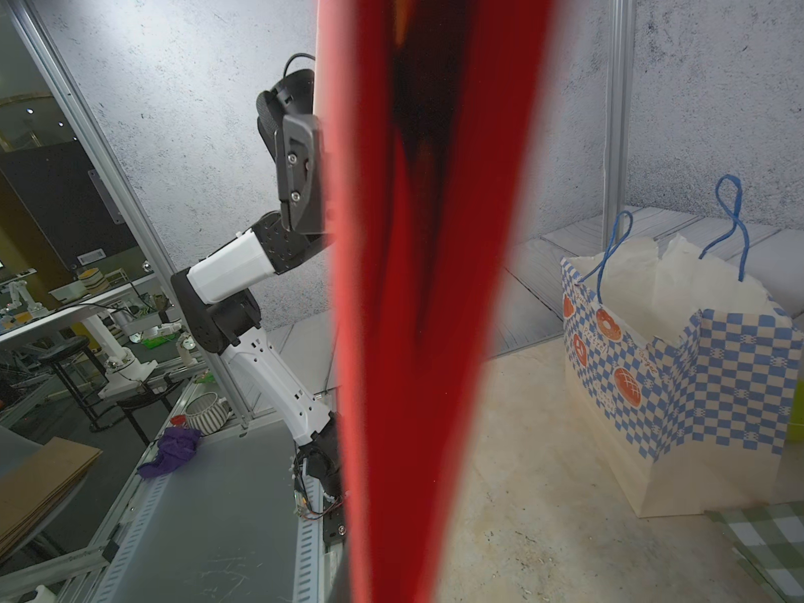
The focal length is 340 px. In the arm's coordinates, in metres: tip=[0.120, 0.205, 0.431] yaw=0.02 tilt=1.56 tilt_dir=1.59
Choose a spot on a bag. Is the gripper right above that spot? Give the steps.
Bag: pixel (684, 344)
Going straight down, the gripper lands: below the image
Offset right in the image ≈ 0.276 m
Offset up in the image ≈ 0.236 m
Image right, in the arm's axes = (cos(yaw), sin(yaw)) = (cos(0.02), sin(0.02)) = (1.000, 0.020)
Image up, in the arm's axes = (-sin(yaw), cos(yaw)) = (-0.020, 1.000)
Move = offset right · image right + offset up · image up = 0.276 · (1.000, 0.020) + 0.236 · (-0.020, 1.000) = (0.271, 0.242) m
New position = tip + move = (0.120, 0.205) + (0.271, 0.242) = (0.391, 0.447) m
Distance to move = √(0.271² + 0.242²) = 0.363 m
Lined up (within 0.02 m)? 0.363 ≥ 0.02, so no
